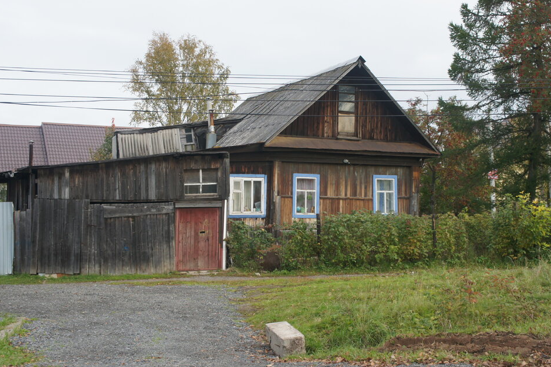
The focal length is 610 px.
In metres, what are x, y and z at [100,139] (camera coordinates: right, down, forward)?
(-11.07, -2.78, 39.25)

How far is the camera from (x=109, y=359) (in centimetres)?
781

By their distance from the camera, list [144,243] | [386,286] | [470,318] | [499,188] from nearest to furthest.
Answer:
[470,318] → [386,286] → [144,243] → [499,188]

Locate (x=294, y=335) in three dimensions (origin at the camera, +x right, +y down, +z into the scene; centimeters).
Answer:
(25, 202, 821)

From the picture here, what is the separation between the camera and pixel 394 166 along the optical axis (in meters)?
22.8

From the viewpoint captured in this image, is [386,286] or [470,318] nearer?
[470,318]

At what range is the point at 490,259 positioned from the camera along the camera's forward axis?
18160mm

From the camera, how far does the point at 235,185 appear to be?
20.5 metres

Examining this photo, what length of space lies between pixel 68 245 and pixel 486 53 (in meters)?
19.8

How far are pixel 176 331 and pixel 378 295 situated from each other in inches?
144

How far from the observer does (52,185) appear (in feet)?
57.4

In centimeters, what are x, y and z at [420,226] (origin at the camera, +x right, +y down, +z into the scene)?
(425, 127, 1793)

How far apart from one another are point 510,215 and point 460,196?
10.9m

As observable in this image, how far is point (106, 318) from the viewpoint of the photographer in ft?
35.1

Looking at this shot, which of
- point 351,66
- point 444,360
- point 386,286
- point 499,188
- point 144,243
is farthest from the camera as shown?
point 499,188

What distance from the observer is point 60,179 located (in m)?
17.5

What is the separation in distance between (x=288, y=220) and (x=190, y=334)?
457 inches

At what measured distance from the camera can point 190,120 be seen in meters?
41.9

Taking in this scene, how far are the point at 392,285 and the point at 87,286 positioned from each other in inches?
290

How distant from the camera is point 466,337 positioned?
8.17m

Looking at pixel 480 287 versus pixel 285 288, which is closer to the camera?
pixel 480 287

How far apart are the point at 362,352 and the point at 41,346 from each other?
437 centimetres
